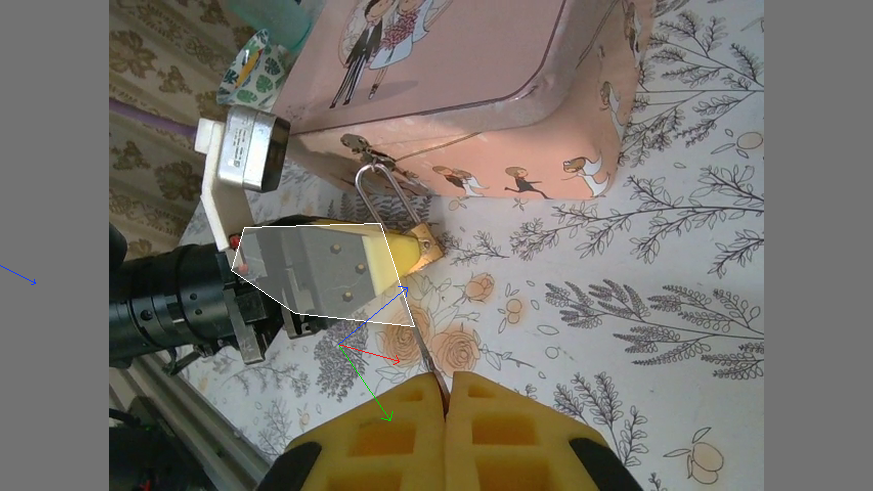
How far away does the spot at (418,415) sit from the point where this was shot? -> It's roughly 72mm from the lens.
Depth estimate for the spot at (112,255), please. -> 196mm, roughly.
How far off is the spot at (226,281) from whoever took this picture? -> Maybe 200mm.
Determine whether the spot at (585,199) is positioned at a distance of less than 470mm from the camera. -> yep
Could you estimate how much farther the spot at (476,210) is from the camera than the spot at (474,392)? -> The spot at (476,210) sits 174mm further back.
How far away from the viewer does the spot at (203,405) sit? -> Close to 368mm.
